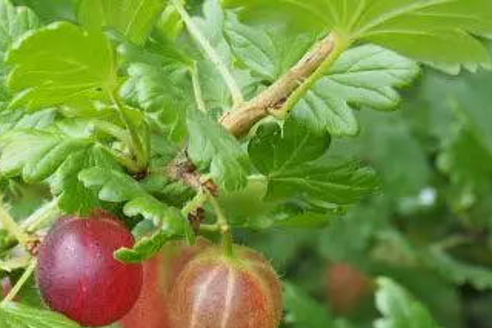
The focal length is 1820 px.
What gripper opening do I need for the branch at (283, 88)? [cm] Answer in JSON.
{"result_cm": 0.4}
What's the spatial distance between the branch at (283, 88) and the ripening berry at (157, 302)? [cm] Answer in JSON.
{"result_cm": 3.7}
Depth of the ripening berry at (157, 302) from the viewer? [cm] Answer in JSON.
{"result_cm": 26.2}
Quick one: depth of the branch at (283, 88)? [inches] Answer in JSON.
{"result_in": 9.6}
